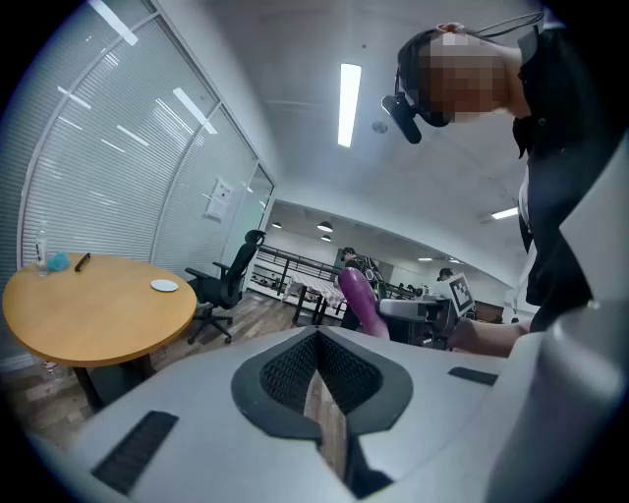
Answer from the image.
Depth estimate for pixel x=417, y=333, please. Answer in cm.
21.4 cm
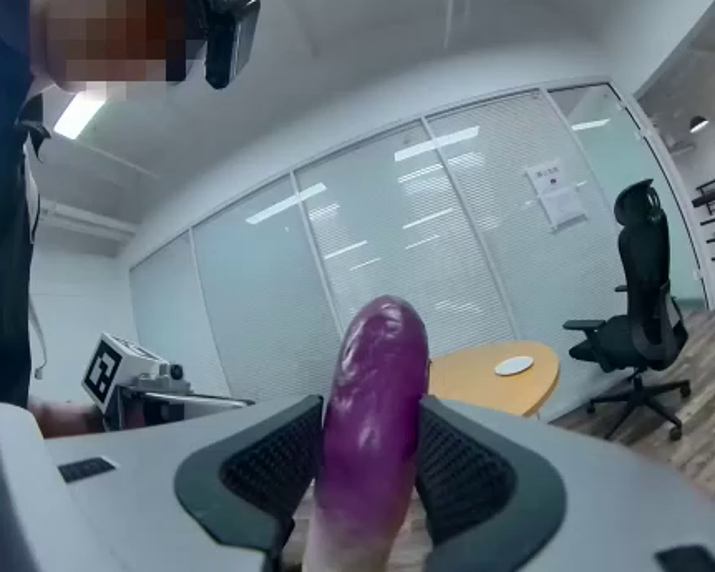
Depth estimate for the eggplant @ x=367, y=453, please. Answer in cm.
9.5 cm
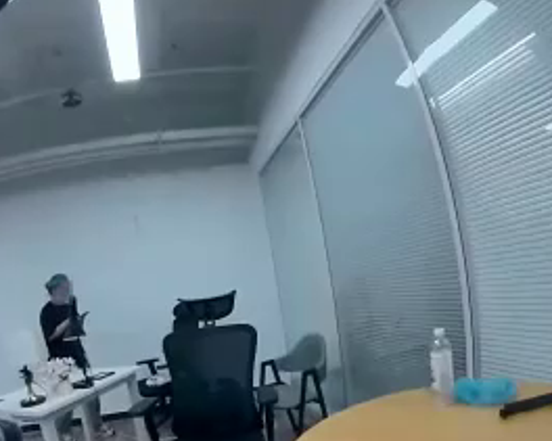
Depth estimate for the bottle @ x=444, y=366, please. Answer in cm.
82.1 cm
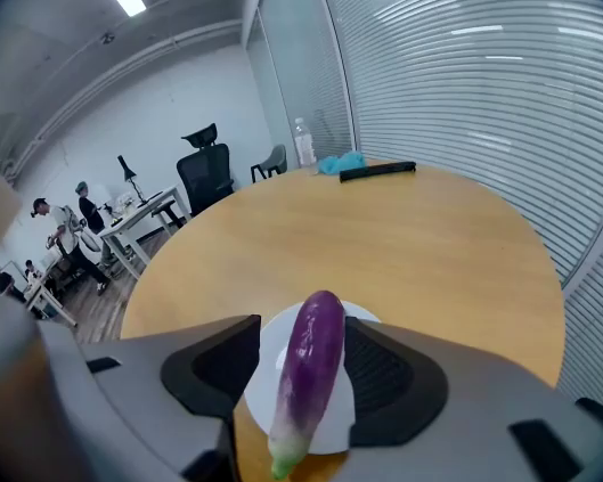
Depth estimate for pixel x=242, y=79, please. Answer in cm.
203.8 cm
